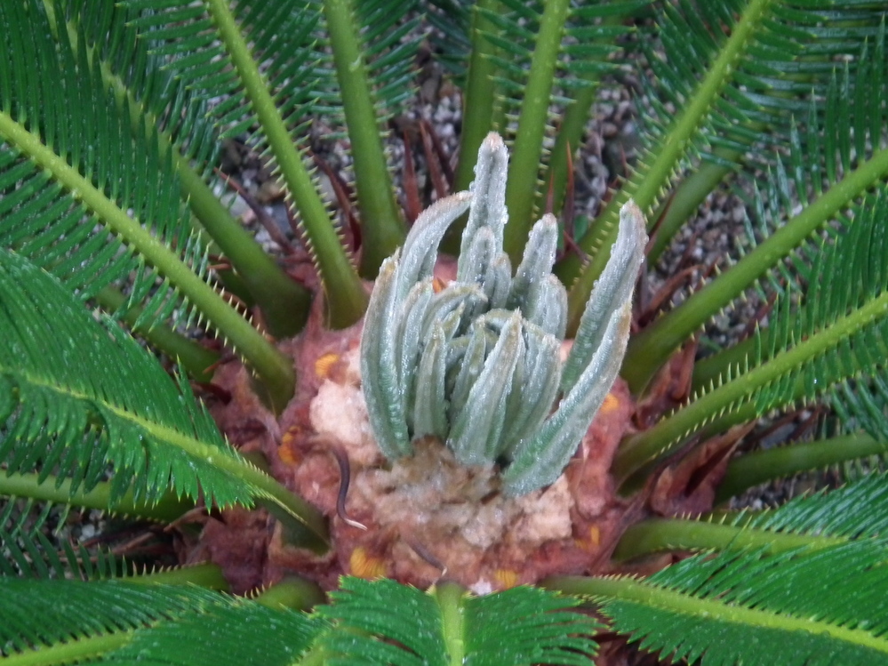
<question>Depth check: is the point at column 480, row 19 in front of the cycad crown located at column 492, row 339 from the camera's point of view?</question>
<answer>no</answer>
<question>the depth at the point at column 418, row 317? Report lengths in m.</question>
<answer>0.791 meters</answer>
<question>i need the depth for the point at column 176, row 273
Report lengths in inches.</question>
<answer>34.0 inches</answer>
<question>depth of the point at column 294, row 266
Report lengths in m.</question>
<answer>0.997 meters</answer>
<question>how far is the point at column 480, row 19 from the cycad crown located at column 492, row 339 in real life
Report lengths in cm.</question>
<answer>27.1 centimeters</answer>
